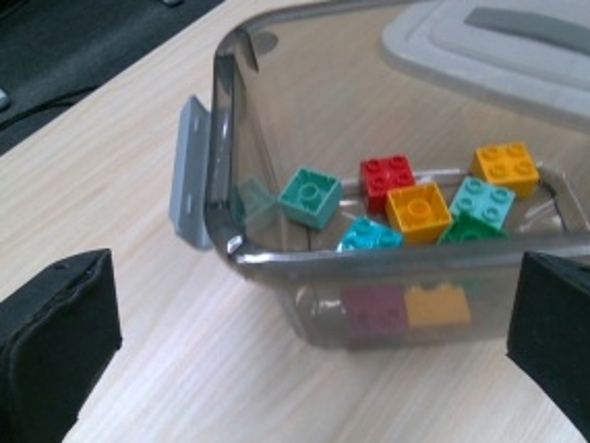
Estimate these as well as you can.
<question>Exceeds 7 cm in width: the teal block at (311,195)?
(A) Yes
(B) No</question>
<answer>(B) No</answer>
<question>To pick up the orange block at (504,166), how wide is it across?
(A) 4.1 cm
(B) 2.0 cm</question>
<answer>(A) 4.1 cm</answer>
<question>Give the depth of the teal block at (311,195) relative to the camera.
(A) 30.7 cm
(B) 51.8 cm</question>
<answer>(A) 30.7 cm</answer>
